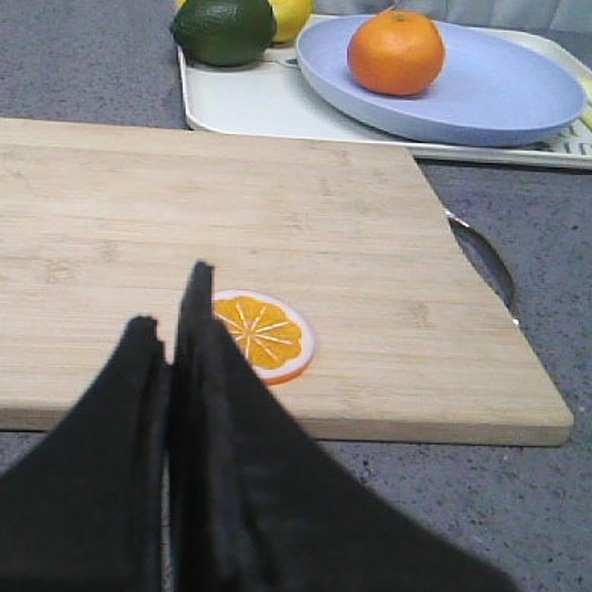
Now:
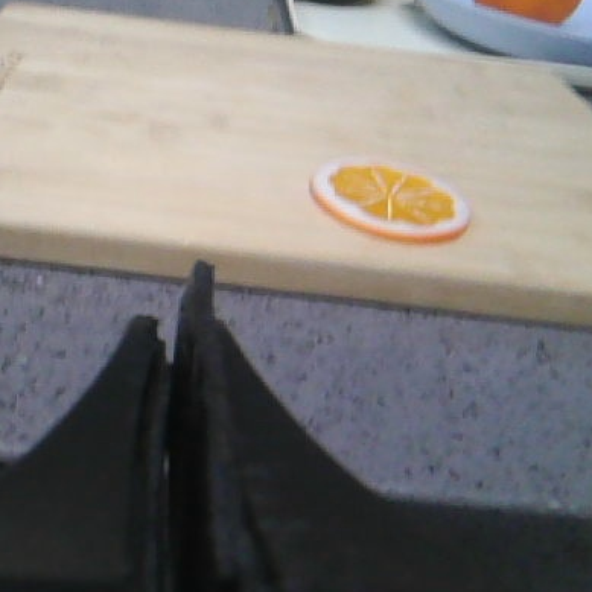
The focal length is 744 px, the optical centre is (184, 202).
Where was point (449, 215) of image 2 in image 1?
[296, 351]
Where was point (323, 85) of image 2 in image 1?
[205, 193]
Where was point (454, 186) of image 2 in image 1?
[304, 313]
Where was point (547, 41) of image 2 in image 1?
[407, 121]
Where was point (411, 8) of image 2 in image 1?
[296, 67]
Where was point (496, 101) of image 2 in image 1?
[355, 196]
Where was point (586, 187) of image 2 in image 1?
[416, 298]
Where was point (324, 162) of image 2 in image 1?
hidden
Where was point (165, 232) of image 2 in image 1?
[56, 395]
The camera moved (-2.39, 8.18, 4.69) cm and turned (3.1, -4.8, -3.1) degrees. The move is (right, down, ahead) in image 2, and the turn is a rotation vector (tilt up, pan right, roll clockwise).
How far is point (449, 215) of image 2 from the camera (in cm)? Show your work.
Match in image 1: (296, 351)
Lens distortion: small
Corrected for the turn = (296, 351) rotated by (-3.1, 4.8, 3.1) degrees = (353, 404)
Parallax in y = 404 - 215 = 189 px
Pixels from centre = 404 - 202 = 202 px
Depth = (focal length * move down - pixels from centre * move ahead) / parallax = (744 * 8.18 - 202 * 4.69) / 189 = (6085.92 - 947.38) / 189 = 5138.54 / 189 = 27.2 cm
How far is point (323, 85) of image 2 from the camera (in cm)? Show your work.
Match in image 1: (205, 193)
Lens distortion: small
Corrected for the turn = (205, 193) rotated by (-3.1, 4.8, 3.1) degrees = (267, 236)
Parallax in y = 236 - 85 = 151 px
Pixels from centre = 236 - 202 = 34 px
Depth = (focal length * move down - pixels from centre * move ahead) / parallax = (744 * 8.18 - 34 * 4.69) / 151 = (6085.92 - 159.46) / 151 = 5926.46 / 151 = 39.2 cm
